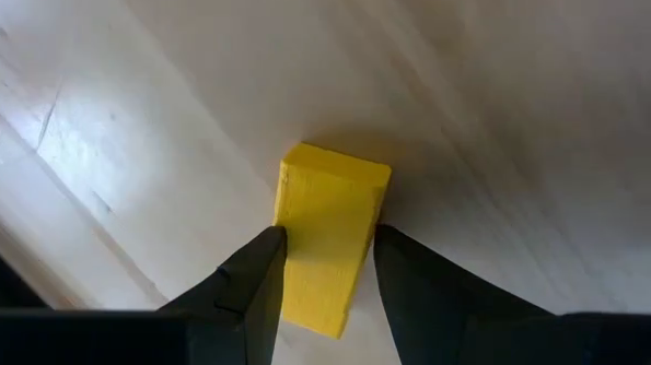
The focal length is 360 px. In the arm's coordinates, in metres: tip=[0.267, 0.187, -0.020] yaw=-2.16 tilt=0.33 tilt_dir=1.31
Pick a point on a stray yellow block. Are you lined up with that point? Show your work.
Stray yellow block: pixel (329, 236)
Where the gripper would land: (336, 243)
Gap right in the picture ≈ 0.000 m
Gap up in the picture ≈ 0.007 m
Picture right, in the arm's axes = (cos(yaw), sin(yaw)) = (cos(-2.16), sin(-2.16)) = (-0.556, -0.831)
Picture up, in the arm's axes = (-sin(yaw), cos(yaw)) = (0.831, -0.556)
Move = gap right · picture right + gap up · picture up = 0.000 · (-0.556, -0.831) + 0.007 · (0.831, -0.556) = (0.006, -0.004) m
Target = tip + move = (0.267, 0.187) + (0.006, -0.004) = (0.273, 0.183) m
Length of the move = √(0.006² + (-0.004)²) = 0.007 m
Lined up (within 0.02 m)? 0.007 < 0.02, so yes
